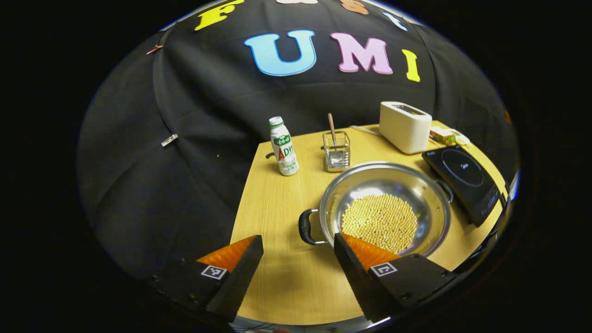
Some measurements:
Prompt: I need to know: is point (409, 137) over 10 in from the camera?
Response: yes

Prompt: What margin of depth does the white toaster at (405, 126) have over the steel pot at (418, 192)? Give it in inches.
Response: 5.0 in, approximately.

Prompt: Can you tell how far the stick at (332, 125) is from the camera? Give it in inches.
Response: Around 17.6 in.

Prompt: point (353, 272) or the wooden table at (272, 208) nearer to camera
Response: Point (353, 272), it seems.

